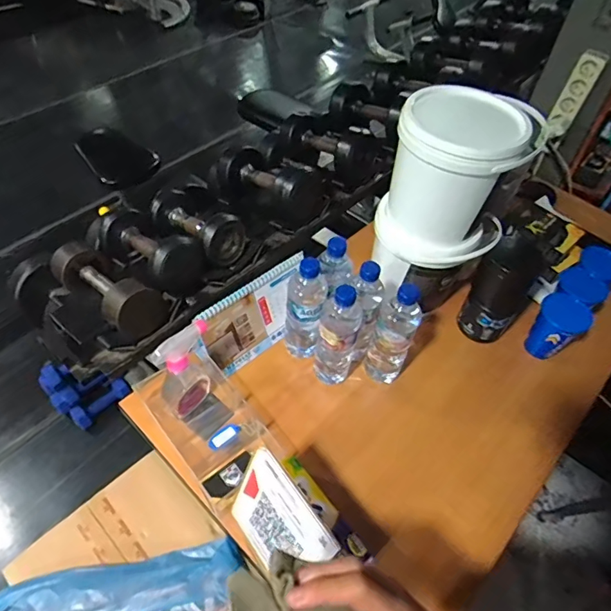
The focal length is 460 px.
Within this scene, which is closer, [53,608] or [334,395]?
[53,608]

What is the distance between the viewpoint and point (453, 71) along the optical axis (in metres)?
1.537

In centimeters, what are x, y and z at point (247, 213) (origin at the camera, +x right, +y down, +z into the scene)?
(-14.9, -23.9, 120.3)

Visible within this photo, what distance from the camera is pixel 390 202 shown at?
0.828m

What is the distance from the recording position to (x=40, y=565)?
70.1 cm

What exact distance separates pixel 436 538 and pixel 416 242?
475mm

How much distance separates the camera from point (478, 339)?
36.81 inches

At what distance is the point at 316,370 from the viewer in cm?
83.6

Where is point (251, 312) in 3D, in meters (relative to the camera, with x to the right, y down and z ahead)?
(-0.098, 0.013, 0.842)

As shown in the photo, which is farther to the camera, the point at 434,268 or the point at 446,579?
the point at 434,268

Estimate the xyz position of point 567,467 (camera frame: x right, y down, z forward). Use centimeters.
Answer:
(92.1, 57.1, 163.4)

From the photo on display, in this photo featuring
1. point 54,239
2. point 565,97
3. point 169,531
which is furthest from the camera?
point 54,239

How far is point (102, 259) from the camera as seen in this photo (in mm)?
926

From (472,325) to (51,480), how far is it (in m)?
1.507

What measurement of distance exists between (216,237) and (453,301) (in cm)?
49.7

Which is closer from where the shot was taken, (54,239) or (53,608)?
(53,608)

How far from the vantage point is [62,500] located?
1587 millimetres

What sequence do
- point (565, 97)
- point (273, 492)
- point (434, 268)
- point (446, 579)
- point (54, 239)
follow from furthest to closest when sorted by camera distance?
point (54, 239) → point (565, 97) → point (434, 268) → point (446, 579) → point (273, 492)

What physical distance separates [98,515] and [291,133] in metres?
0.993

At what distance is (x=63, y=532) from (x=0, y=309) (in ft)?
5.686

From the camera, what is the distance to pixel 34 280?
3.845 ft

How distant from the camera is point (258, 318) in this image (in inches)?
33.72

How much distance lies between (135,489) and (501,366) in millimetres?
713
